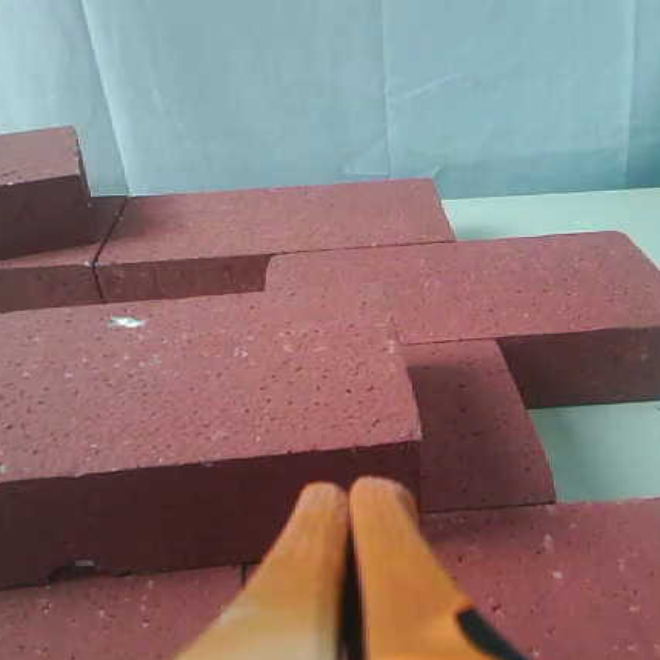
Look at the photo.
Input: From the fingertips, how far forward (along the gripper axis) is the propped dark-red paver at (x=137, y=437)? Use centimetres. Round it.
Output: 13
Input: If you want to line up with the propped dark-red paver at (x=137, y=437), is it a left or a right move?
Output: left
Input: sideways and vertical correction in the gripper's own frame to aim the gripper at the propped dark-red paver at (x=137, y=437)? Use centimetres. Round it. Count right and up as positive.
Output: -7, -5
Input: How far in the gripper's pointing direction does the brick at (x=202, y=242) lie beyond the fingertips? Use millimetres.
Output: 405
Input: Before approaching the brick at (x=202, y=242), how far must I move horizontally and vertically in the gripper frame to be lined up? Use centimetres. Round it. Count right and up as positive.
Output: -10, -5
